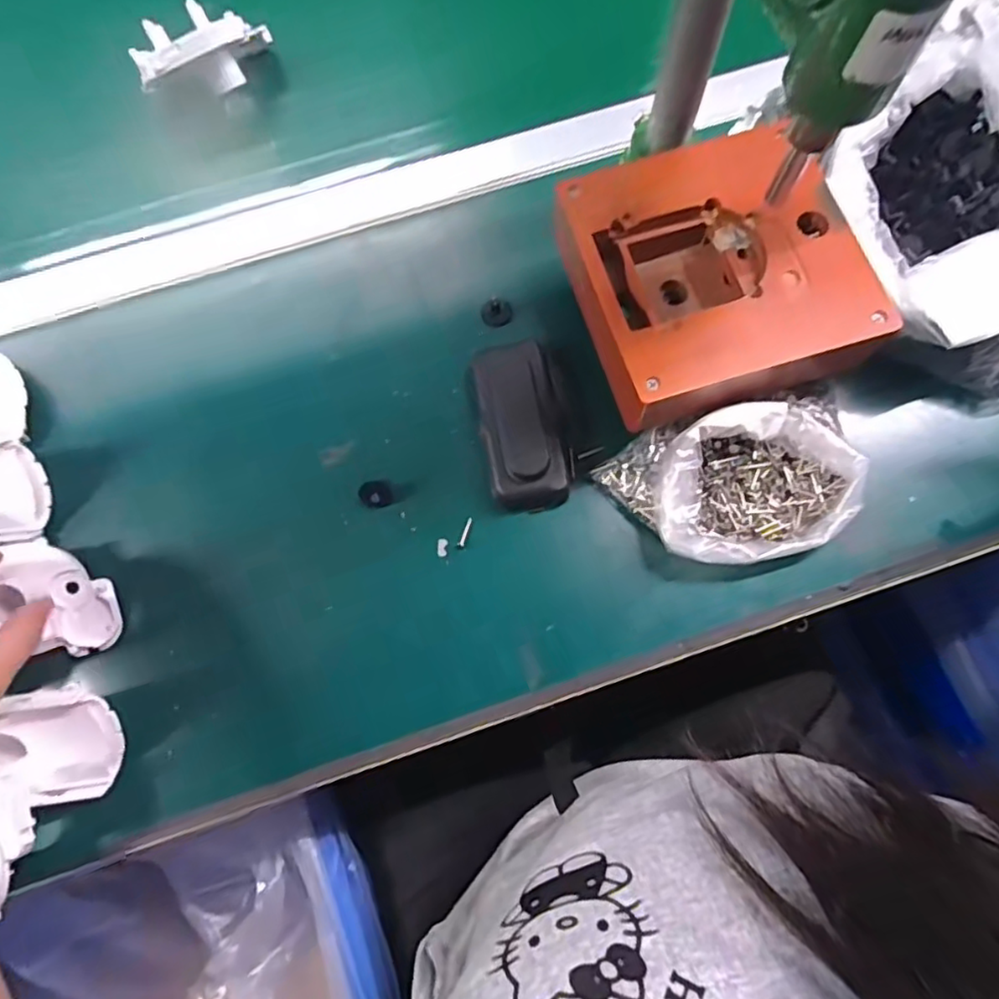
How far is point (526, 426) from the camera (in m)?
0.378
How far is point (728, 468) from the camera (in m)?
0.342
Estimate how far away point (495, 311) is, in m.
0.426
